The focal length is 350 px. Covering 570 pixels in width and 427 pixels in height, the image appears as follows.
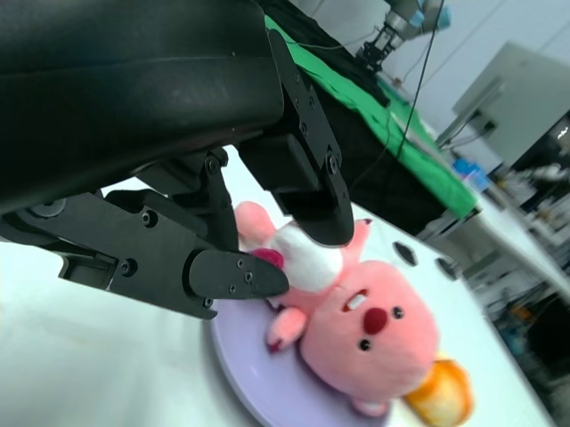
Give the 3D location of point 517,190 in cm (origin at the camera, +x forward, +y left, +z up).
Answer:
(234.2, -152.5, 15.3)

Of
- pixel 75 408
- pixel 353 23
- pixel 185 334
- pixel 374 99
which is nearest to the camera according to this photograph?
pixel 75 408

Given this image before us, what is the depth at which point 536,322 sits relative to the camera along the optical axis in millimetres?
2147

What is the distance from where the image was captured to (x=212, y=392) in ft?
0.837

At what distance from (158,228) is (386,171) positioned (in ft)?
2.850

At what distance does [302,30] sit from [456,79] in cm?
123.2

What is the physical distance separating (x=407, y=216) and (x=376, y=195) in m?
0.119

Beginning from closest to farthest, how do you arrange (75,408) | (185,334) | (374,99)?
(75,408) → (185,334) → (374,99)

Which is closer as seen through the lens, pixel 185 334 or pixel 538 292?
pixel 185 334

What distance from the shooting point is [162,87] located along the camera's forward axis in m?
0.064

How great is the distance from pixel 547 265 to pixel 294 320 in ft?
4.195

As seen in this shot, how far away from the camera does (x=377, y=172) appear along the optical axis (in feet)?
2.996

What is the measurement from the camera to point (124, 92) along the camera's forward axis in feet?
0.198

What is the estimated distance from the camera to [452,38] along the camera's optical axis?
1804 millimetres

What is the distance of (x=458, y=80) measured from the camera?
191.3 centimetres

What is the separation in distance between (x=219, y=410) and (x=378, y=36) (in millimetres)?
1198

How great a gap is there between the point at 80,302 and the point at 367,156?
75.8 centimetres

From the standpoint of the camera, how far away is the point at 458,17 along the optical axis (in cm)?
175.3

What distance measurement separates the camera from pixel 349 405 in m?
0.309

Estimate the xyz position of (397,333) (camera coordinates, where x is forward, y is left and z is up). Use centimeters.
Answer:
(27.4, -8.4, -9.3)

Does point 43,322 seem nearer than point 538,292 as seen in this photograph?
Yes

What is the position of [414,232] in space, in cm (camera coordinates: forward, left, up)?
(101.5, -35.9, -5.5)

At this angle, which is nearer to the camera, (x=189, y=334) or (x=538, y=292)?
(x=189, y=334)
